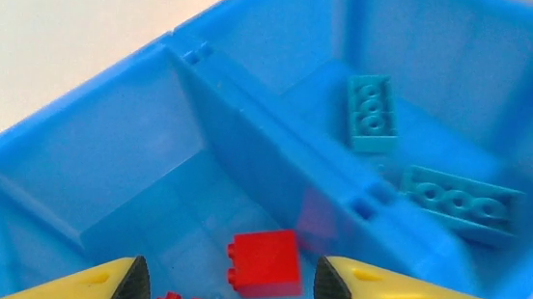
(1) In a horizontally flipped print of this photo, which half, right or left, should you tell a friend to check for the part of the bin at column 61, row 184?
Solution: right
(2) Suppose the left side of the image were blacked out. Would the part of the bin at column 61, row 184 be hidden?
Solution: yes
